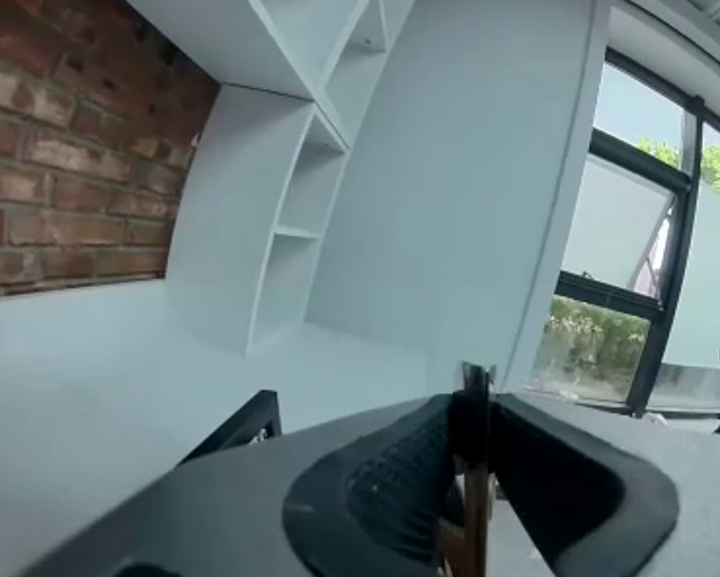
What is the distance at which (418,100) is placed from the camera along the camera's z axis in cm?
103.1

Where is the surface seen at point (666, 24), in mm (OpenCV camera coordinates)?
(1597, -1544, 653)

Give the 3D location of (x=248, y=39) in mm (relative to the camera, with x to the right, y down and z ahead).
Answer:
(-193, -350, 364)

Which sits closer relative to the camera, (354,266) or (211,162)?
(211,162)

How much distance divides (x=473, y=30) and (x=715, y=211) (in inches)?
80.77

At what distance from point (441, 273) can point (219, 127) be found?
85.5 centimetres

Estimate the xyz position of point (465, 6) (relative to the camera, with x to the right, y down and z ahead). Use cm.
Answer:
(36.9, -128.4, 93.4)

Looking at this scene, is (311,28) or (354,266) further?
(354,266)

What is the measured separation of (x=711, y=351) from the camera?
3.673 feet

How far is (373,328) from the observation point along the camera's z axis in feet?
3.859

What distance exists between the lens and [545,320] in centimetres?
105.7

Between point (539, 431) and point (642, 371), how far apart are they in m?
2.066

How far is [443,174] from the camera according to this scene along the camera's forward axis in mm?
1053

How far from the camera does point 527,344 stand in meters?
1.081

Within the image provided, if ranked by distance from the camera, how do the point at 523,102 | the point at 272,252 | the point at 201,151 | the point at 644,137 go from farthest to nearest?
the point at 644,137, the point at 523,102, the point at 272,252, the point at 201,151

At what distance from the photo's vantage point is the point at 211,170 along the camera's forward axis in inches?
22.87

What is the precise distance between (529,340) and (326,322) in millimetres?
828

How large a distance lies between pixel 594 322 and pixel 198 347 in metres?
1.768

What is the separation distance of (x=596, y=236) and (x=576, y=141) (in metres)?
0.628

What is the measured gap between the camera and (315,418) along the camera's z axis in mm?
500

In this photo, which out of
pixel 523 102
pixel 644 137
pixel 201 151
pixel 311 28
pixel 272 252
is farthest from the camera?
pixel 644 137

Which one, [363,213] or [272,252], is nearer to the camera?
[272,252]

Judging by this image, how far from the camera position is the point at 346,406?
1.819ft
